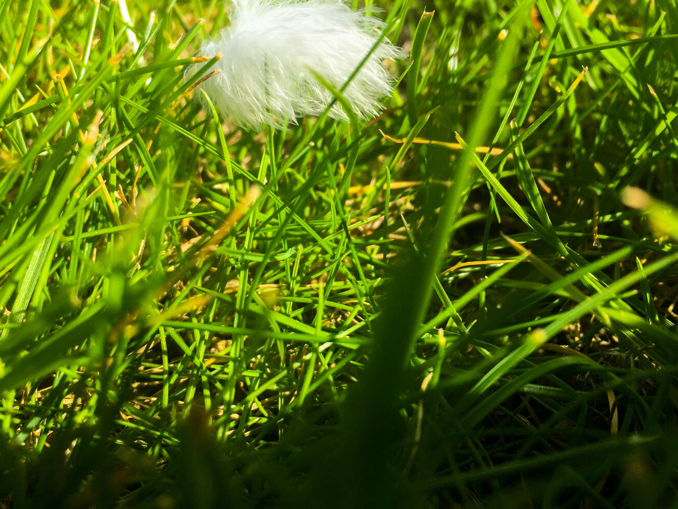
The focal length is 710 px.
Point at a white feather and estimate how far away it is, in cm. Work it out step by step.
Position in the image: (294, 50)
Opposite edges: (202, 47), (405, 55)
Span in the image = √((405 − 202)² + (55 − 47)²) = 203 px
Actual span ≈ 4.0 cm
Distance = focal length × actual span ÷ span in the image = 710 × 4.0 ÷ 203 = 14.0 cm
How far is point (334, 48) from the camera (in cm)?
13.5
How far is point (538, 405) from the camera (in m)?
0.128
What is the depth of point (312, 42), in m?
0.135
